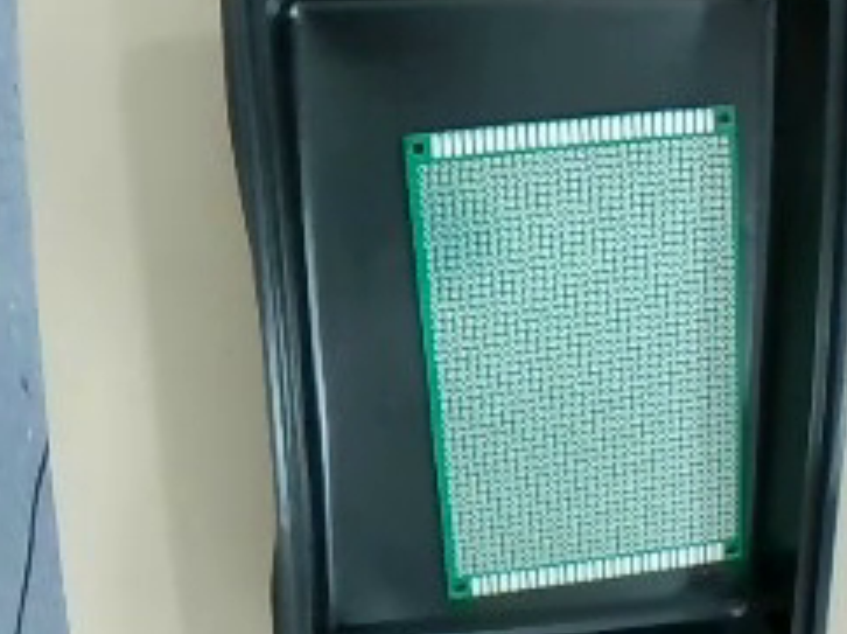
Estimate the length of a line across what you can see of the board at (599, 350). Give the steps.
Real size ≈ 7.9 cm
Opposite edges: (427, 367), (741, 337)
Apparent size = √((741 - 427)² + (367 - 337)²) = 315 px
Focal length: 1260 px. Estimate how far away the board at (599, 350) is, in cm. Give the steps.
Distance = focal length × real size / apparent size = 1260 × 7.9 / 315 = 31.6 cm
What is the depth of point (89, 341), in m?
0.30
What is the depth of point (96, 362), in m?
0.30
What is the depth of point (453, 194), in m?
0.29
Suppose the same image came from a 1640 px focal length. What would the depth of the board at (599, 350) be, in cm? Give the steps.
Distance = focal length × real size / apparent size = 1640 × 7.9 / 315 = 41.1 cm
